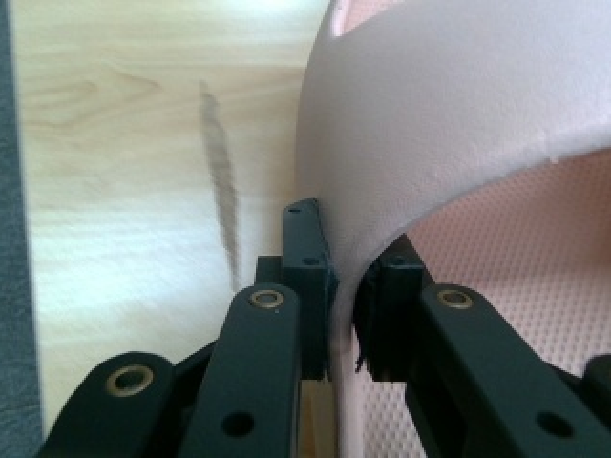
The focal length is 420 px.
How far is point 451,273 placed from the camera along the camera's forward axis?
0.573 ft

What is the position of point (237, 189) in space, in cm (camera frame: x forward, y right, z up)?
(17.2, -2.8, 1.6)

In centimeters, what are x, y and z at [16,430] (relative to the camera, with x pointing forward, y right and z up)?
(71.1, -51.2, -35.6)

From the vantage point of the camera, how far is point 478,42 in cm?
8.2

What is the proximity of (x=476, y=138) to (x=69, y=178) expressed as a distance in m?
0.148

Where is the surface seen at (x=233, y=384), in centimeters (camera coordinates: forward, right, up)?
(5.6, -1.0, -2.1)

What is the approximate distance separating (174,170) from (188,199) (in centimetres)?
1.4

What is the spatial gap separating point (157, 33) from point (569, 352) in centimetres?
22.2

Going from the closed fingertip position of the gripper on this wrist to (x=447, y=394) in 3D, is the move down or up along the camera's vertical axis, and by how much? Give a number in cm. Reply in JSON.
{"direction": "down", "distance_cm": 2.6}

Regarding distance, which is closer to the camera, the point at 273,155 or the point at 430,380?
the point at 430,380

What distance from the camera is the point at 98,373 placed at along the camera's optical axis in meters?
0.059

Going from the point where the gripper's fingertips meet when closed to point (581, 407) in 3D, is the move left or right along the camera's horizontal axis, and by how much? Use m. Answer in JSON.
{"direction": "right", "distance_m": 0.028}

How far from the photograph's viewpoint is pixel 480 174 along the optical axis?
74 mm

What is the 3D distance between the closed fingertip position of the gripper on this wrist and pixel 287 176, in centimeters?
7.3

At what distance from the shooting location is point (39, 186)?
0.154 m

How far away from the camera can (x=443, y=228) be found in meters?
0.181

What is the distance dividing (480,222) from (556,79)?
0.390 ft

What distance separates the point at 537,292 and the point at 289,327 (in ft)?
0.489

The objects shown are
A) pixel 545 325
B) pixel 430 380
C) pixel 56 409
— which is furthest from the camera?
pixel 545 325

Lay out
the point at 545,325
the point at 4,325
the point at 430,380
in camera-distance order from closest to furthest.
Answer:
the point at 430,380, the point at 545,325, the point at 4,325

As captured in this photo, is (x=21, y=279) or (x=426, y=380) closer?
(x=426, y=380)

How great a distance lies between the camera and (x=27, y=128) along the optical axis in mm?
160

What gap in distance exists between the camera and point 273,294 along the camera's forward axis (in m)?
0.077

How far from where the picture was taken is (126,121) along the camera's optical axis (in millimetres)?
170

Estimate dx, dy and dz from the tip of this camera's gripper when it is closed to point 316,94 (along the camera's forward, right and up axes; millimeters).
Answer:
(5, -3, 40)

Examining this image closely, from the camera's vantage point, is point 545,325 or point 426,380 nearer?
point 426,380
